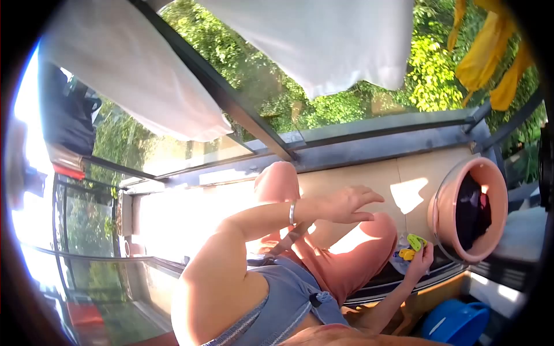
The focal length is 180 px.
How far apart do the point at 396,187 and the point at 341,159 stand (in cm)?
28.5

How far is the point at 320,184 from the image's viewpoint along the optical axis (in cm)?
78.8

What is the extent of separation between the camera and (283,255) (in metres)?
0.451

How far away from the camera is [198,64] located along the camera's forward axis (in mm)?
247

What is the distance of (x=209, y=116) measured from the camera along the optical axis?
0.338 metres

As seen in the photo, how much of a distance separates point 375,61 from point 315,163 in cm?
56.7

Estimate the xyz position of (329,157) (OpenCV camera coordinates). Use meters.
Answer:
(0.199, -0.041, 0.725)

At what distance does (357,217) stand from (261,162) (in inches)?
23.38

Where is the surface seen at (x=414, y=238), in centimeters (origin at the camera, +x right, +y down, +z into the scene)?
(31.4, 16.8, 30.7)

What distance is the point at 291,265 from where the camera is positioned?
432 millimetres

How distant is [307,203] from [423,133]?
629 millimetres

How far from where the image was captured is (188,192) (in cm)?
100.8

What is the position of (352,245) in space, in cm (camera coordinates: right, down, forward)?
(20.2, 22.1, 44.1)

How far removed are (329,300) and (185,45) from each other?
0.472 meters

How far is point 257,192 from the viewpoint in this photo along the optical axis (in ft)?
1.887

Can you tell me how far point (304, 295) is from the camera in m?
0.228

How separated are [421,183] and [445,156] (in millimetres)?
173

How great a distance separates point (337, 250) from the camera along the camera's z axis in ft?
1.483
